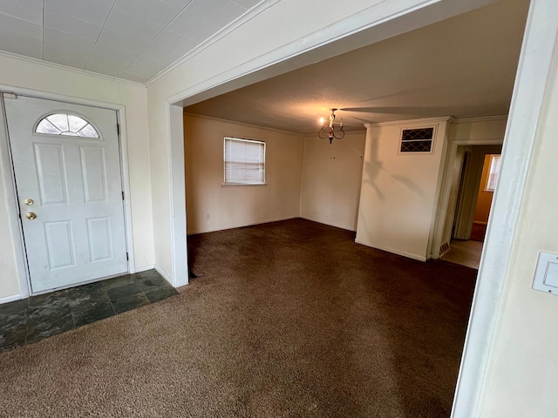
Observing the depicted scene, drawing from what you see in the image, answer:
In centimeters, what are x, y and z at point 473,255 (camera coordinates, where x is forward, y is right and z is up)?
(457, 363, -87)

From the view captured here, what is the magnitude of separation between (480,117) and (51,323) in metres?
5.77

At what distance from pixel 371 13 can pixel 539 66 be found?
62 cm

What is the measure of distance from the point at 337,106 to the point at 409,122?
1.46 meters

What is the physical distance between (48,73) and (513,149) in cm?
357

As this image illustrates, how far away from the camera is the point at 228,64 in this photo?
5.69 feet

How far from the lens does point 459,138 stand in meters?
3.94

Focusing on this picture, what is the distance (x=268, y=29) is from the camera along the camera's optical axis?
4.67 feet

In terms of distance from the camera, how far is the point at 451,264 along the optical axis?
407 centimetres

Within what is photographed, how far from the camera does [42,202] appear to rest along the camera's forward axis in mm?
2553

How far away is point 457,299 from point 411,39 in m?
2.82

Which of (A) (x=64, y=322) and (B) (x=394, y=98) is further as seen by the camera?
(B) (x=394, y=98)

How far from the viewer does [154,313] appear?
7.84ft

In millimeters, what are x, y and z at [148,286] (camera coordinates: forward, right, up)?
(2906, -1544, -924)

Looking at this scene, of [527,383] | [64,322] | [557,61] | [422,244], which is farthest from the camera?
[422,244]

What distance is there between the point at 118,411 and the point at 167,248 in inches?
67.8

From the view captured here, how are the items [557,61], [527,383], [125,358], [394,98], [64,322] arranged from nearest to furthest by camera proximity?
[557,61], [527,383], [125,358], [64,322], [394,98]

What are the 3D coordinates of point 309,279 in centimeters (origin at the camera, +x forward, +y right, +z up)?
(325, 41, -93)

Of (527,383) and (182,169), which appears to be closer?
(527,383)

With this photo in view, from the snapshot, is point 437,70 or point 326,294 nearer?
point 437,70

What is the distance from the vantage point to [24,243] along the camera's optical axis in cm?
252

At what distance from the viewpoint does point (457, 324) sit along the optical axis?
2.42m

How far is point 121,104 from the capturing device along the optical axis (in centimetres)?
282
